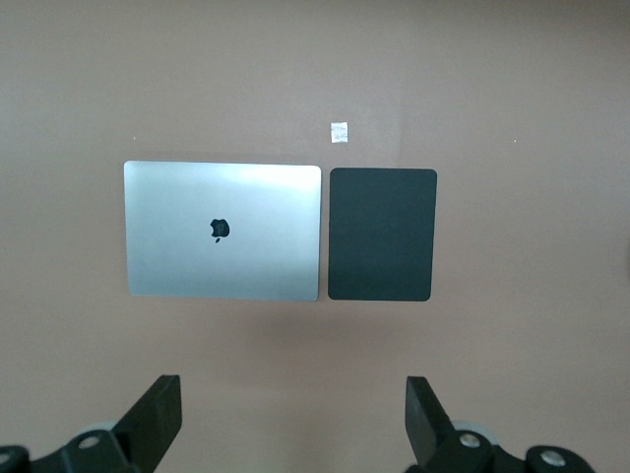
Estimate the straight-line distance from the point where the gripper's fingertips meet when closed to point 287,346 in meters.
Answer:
0.474

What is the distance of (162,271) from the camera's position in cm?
60.7

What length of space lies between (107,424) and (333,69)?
0.691 meters

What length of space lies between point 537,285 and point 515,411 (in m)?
0.217

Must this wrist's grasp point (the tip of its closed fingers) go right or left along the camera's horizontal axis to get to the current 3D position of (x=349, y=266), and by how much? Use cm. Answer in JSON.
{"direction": "right", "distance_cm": 6.0}

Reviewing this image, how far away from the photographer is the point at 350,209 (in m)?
0.590

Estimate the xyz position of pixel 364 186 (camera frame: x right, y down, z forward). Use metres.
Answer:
(0.071, -0.083, 0.585)

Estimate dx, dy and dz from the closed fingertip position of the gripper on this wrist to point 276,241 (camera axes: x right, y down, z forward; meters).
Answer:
(-0.055, -0.061, 0.429)

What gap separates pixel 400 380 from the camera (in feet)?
2.061

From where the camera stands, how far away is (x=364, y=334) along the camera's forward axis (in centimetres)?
61.8

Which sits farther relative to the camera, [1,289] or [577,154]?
[1,289]

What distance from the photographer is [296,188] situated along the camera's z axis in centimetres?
58.1

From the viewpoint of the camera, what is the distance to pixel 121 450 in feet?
0.351

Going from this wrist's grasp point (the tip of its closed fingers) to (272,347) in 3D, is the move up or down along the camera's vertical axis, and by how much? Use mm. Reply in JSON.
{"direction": "down", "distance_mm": 112}

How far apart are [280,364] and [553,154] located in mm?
539

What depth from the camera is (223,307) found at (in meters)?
0.617

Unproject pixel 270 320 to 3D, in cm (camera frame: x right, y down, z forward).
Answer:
(-7.7, 12.9, 61.8)

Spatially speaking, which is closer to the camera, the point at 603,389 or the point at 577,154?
the point at 577,154

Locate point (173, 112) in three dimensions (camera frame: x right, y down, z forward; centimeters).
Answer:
(-21.9, -19.4, 57.6)

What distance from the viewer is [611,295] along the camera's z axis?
60.1 centimetres

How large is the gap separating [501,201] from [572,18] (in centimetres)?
27.6

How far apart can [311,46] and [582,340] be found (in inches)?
24.71

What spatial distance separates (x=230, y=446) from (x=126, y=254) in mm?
370

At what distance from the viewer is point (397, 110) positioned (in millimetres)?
569

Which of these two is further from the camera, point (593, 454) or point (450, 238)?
point (593, 454)
